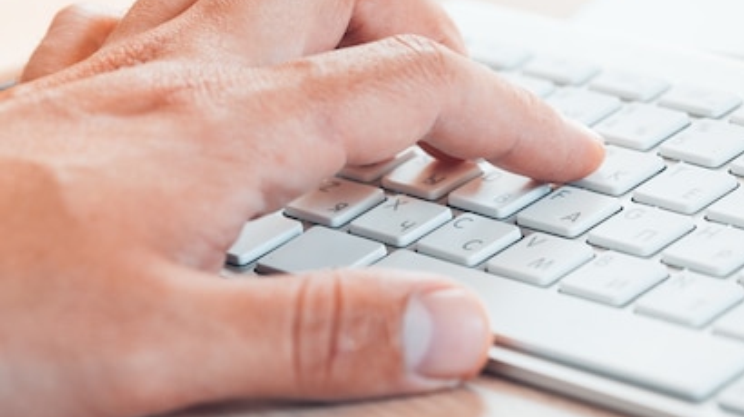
I'd like the distance from the camera to the spacebar key at (597, 334). Roughly 554 mm from the viewpoint.
